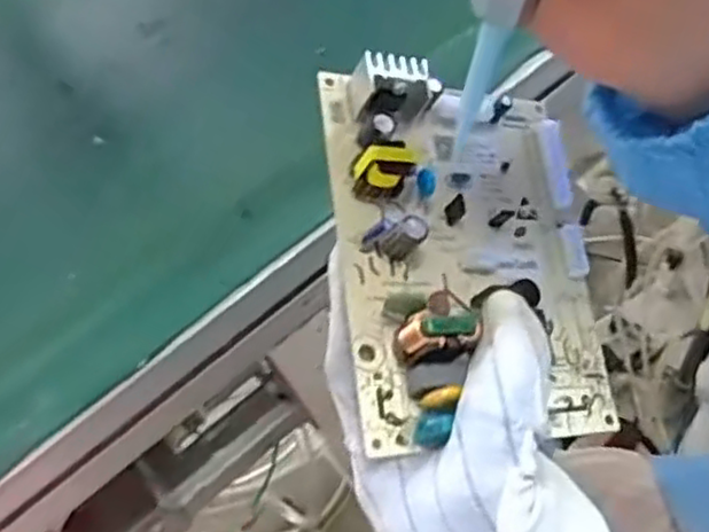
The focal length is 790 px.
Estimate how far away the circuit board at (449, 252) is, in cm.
28.2
